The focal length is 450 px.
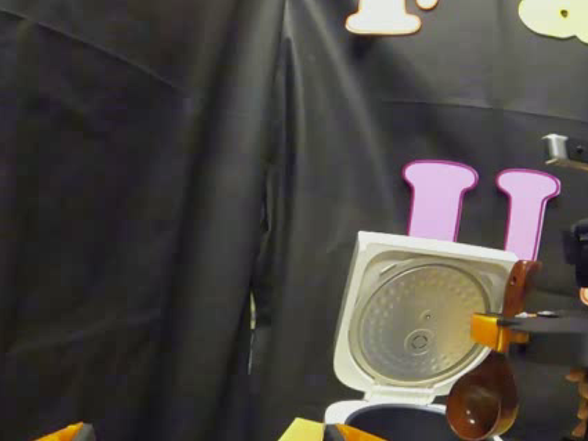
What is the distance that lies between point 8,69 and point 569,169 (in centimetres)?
95.5

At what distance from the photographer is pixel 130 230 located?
59.1cm

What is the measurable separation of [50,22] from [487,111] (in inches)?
33.11

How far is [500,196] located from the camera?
2.819 ft

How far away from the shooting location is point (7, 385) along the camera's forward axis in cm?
38.0

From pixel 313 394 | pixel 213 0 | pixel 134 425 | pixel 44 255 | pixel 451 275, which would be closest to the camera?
pixel 44 255

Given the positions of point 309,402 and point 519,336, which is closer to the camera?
point 519,336

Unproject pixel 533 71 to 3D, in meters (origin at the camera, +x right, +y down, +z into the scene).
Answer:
(0.542, -0.370, 0.825)

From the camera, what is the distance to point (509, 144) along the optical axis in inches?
33.45

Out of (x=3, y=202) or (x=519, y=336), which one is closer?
(x=519, y=336)

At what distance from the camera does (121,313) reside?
0.586 meters

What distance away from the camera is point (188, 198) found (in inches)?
29.99

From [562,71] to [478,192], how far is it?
380mm

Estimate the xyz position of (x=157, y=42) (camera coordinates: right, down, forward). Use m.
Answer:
(-0.187, -0.297, 0.571)

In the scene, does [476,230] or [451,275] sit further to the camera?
[476,230]

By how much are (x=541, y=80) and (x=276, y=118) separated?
0.615 m

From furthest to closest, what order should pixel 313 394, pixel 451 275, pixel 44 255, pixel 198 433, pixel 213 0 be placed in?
1. pixel 313 394
2. pixel 198 433
3. pixel 213 0
4. pixel 451 275
5. pixel 44 255

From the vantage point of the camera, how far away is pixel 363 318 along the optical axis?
1.938 feet

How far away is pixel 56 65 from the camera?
0.393m

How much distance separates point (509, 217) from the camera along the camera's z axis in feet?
2.780

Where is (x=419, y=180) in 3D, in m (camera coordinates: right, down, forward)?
(0.277, -0.099, 0.939)

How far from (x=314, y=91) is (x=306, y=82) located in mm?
32

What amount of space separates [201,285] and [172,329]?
11.0 cm
